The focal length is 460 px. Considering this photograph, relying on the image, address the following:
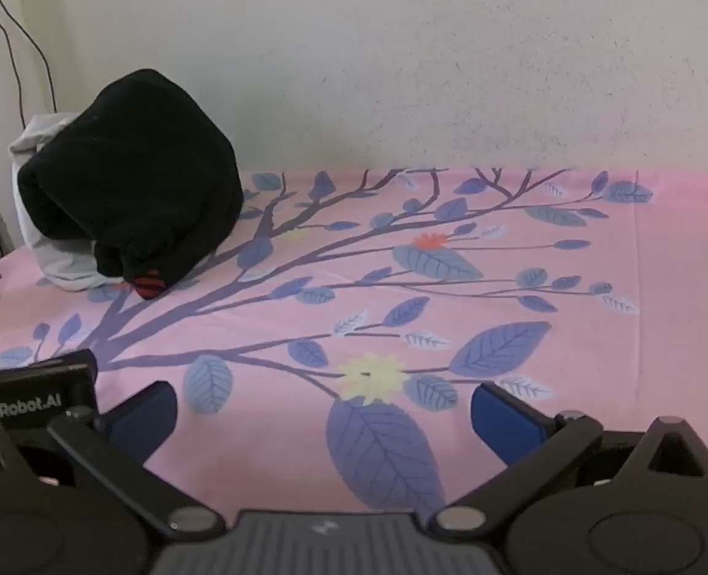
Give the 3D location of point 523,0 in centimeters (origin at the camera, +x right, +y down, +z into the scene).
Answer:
(14.1, -23.2, 29.9)

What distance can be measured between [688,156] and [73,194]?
0.499 meters

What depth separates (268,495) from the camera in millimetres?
155

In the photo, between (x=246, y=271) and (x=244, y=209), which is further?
(x=244, y=209)

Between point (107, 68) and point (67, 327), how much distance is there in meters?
0.420

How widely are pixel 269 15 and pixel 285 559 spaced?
472 mm

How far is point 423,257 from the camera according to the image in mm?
287

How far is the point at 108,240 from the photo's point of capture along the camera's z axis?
0.982 ft

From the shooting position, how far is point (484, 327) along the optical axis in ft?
0.704

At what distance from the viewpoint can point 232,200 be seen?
38.8cm

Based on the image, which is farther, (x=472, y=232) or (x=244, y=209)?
(x=244, y=209)

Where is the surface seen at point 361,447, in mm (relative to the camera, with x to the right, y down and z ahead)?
(3, 61, 168)

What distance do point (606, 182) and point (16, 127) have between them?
32.07 inches

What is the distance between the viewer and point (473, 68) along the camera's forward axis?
1.159 ft

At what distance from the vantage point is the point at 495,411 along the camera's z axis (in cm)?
12.4

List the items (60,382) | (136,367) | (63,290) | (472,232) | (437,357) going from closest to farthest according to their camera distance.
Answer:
(60,382)
(437,357)
(136,367)
(472,232)
(63,290)

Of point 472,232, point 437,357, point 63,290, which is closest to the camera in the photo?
point 437,357

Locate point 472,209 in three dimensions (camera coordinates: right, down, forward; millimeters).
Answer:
(90, -59, 335)

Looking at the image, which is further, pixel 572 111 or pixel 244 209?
pixel 244 209

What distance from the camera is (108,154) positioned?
31.0cm

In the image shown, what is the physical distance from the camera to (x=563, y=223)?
0.951 feet

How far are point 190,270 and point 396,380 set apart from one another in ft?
0.683

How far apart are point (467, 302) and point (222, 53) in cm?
39.6
